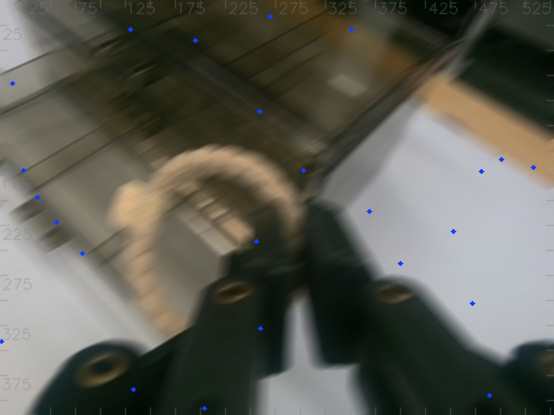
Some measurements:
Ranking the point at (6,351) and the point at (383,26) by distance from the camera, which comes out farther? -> The point at (383,26)
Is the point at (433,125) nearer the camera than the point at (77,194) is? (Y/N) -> N
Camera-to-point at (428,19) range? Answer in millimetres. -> 1751mm
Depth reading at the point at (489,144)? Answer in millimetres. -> 366mm
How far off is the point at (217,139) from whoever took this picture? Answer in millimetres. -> 177mm
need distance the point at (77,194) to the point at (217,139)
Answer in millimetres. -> 115mm
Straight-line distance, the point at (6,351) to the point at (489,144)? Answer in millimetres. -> 404mm
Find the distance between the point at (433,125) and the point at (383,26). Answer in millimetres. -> 144mm
